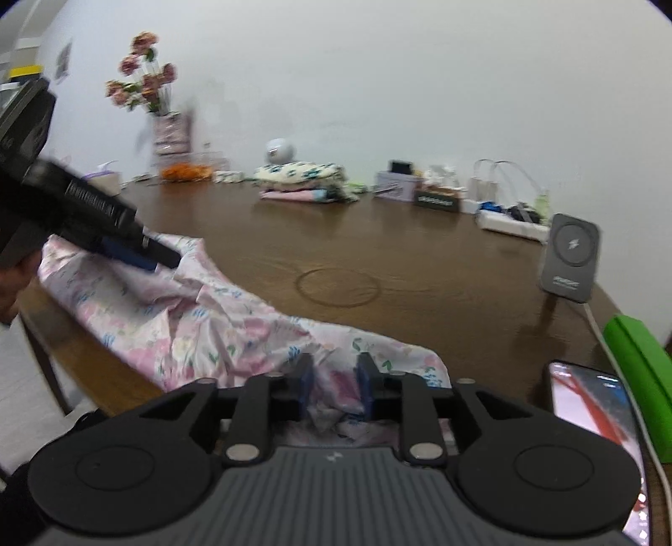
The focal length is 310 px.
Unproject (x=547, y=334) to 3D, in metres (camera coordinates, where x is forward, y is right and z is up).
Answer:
(0.242, 0.197, -0.045)

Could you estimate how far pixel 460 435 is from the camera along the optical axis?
7.3 centimetres

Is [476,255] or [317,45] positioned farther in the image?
[317,45]

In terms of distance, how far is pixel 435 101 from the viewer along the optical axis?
0.682m

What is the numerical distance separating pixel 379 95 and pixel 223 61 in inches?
23.64

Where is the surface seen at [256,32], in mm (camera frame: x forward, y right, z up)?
(753, -273, 851)

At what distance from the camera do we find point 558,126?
0.568 m

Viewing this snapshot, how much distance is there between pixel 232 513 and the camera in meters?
0.039

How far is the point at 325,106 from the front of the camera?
799 mm

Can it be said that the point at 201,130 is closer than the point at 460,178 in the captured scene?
No

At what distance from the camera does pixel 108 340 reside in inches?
7.08

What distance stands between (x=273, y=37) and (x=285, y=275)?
2.984 feet

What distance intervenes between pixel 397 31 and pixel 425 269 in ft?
2.391

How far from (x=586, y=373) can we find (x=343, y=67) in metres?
0.904

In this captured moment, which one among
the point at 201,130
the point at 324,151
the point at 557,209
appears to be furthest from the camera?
the point at 201,130

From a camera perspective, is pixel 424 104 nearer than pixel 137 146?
Yes

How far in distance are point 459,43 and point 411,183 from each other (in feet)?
1.408

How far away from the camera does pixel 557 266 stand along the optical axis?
268 millimetres

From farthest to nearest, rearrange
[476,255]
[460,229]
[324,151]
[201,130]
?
1. [201,130]
2. [324,151]
3. [460,229]
4. [476,255]

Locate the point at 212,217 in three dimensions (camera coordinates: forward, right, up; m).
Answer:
(0.533, -0.233, 0.129)

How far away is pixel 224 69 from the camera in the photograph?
2.786ft

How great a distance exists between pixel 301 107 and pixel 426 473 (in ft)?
3.193

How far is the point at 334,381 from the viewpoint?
0.127 metres
